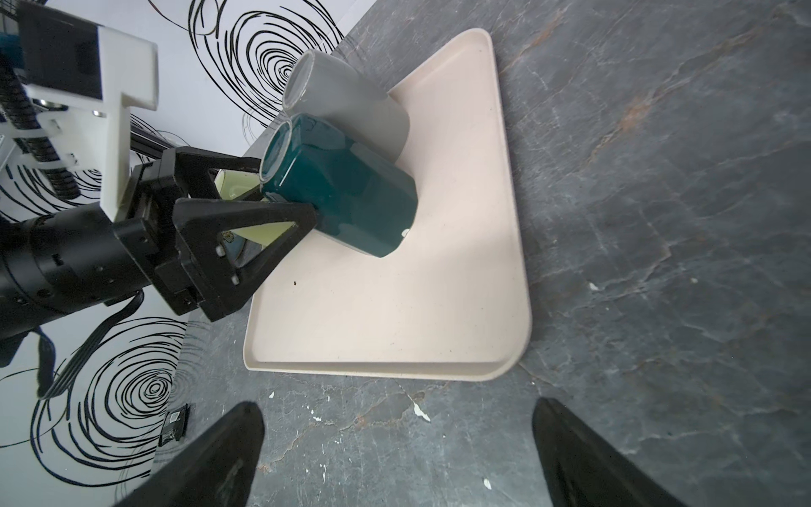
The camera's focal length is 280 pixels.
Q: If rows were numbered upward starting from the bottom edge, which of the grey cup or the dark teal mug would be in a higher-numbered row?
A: The grey cup.
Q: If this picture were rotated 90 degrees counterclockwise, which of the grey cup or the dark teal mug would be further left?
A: The grey cup.
